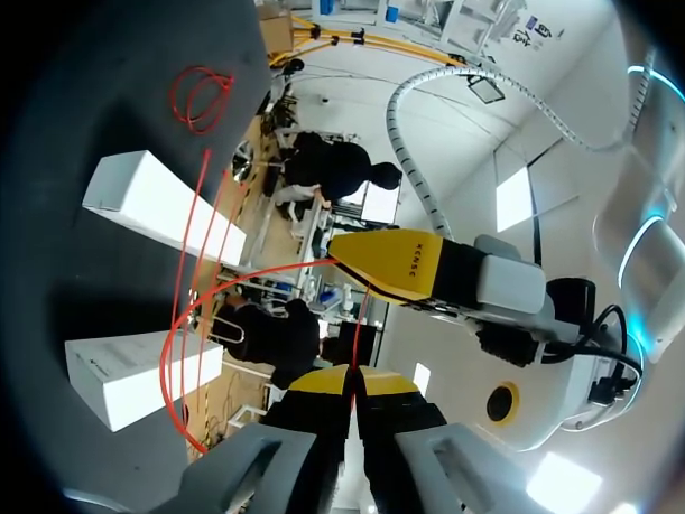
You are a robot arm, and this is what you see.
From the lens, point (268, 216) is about 234.5cm away.
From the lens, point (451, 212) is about 374.5cm away.
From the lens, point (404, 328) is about 468.2cm away.
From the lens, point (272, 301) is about 300.0cm away.
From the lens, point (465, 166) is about 297.6cm away.
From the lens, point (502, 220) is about 215.3cm away.
